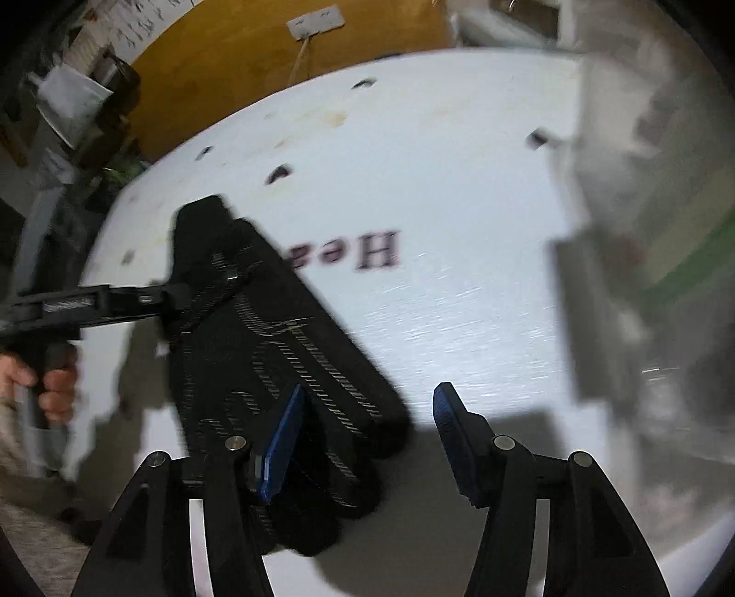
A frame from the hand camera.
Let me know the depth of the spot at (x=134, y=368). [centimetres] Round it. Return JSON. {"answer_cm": 22}
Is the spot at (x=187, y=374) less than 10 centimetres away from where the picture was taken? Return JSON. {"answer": false}
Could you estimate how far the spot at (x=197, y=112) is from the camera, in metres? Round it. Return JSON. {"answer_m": 0.76}
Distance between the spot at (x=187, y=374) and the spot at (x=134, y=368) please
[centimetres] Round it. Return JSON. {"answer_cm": 15}
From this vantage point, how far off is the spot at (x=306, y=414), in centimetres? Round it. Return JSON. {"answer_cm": 12}
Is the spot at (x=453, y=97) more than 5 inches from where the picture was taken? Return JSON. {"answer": true}
